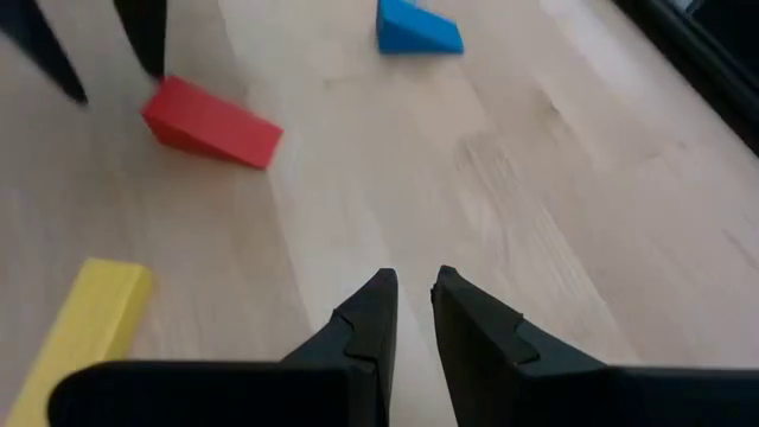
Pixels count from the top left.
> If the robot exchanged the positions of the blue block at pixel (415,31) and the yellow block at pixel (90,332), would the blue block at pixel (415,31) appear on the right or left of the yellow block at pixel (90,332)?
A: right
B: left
B
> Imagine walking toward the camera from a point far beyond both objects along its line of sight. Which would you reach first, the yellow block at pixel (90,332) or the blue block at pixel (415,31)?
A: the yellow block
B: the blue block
B
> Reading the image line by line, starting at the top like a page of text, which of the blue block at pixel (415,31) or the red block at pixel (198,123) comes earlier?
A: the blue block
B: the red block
A
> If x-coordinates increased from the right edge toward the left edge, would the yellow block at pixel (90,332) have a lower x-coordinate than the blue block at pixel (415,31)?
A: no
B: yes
A
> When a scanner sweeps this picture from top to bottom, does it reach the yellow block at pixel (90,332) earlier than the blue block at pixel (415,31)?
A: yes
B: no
B
